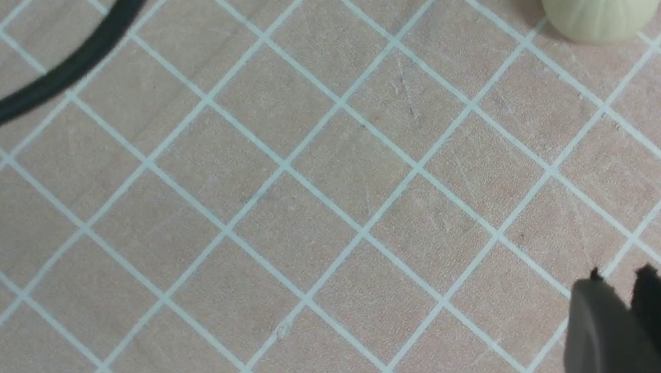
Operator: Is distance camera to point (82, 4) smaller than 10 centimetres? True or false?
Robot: False
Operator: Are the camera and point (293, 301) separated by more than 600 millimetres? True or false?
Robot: False
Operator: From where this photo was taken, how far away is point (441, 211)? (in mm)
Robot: 289 millimetres.
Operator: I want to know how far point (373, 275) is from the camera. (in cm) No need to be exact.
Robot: Somewhere near 29 centimetres.
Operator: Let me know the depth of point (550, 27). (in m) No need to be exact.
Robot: Around 0.30 metres.
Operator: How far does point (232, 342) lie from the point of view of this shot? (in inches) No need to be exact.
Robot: Roughly 11 inches from the viewpoint.
